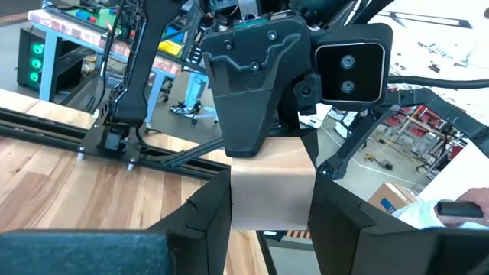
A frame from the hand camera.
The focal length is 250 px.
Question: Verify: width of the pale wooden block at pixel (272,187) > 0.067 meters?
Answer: no

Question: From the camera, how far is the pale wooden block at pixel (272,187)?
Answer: ~9.3 centimeters

